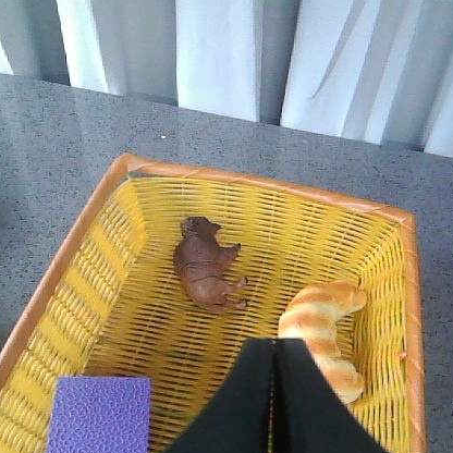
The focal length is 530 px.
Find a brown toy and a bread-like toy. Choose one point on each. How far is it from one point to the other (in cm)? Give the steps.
Brown toy: pixel (200, 259), depth ≈ 47.4 cm
Bread-like toy: pixel (311, 316), depth ≈ 44.0 cm
Offset across the image ≈ 10.6 cm
Depth offset = 47.4 - 44.0 = 3.4 cm
Distance = √(offset across the image² + depth offset²) = √(10.6² + 3.4²) = 11.1 cm
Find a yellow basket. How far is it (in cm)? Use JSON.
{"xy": [108, 313], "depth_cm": 45.6}
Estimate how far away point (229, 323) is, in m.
0.471
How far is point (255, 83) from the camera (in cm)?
61.9
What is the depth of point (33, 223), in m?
0.529
